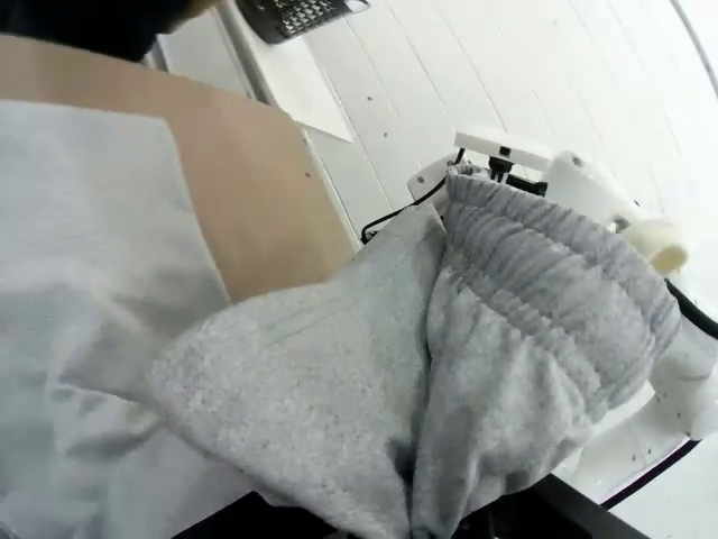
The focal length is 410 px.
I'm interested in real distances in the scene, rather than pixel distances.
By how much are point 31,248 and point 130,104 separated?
19.1 cm

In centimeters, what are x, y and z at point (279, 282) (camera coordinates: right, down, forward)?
(-8.8, 0.9, 45.1)

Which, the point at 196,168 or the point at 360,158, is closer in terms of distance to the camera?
the point at 196,168

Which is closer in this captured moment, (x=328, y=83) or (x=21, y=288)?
(x=21, y=288)

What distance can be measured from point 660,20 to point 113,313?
2.195 metres

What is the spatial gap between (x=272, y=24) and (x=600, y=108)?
56.76 inches

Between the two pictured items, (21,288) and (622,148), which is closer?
(21,288)

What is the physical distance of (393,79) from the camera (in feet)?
5.166

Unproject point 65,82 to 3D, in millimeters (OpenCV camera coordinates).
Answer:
(-234, -154, 239)

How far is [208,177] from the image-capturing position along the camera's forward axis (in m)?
0.394

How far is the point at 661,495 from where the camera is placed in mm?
1529

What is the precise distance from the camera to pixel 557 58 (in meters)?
1.442

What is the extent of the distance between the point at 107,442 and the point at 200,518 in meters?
0.082

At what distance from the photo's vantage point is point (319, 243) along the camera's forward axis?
0.603 m

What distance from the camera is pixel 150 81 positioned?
35.0 centimetres

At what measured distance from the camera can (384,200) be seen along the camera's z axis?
5.630 feet

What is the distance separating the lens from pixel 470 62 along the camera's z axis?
4.980 ft

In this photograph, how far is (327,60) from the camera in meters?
1.585

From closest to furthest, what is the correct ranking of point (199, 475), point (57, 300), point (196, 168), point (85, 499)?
point (85, 499), point (57, 300), point (199, 475), point (196, 168)

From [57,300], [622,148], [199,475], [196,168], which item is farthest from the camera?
[622,148]

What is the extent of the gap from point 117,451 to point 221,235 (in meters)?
0.237

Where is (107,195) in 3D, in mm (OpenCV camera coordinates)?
(-185, -58, 256)

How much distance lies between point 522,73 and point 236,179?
1.540 meters
